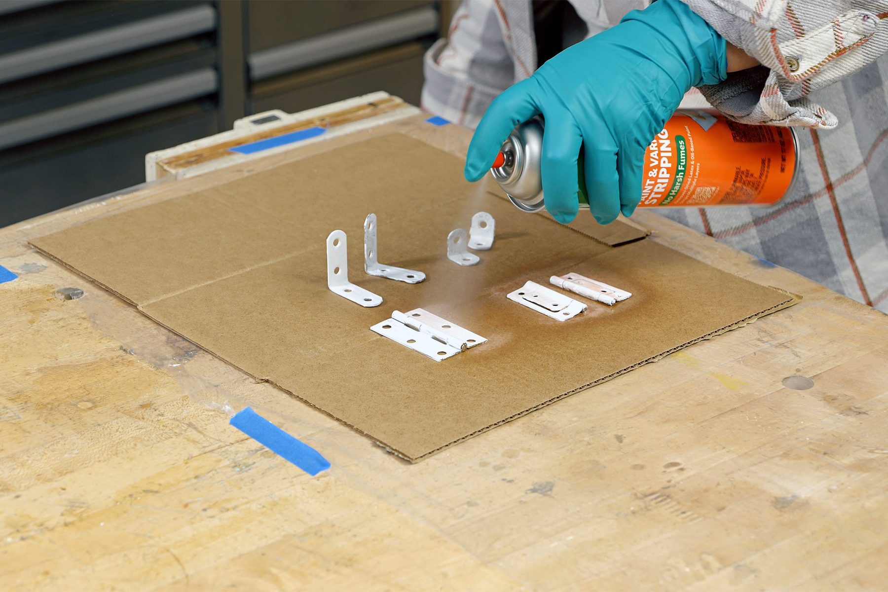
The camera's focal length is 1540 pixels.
Measure the width of the orange spray can from the image. Use a full sentence. To grasp the orange spray can, the gripper must open about 6.3 cm.
distance from camera to the white metal plate at (427, 334)? Use a full sentence. Seen from the camera, the white metal plate at (427, 334) lies at a depth of 102.9 cm.
longest dimension the white metal plate at (427, 334)
Use a full sentence. The longest visible dimension of the white metal plate at (427, 334) is 7.4 cm.
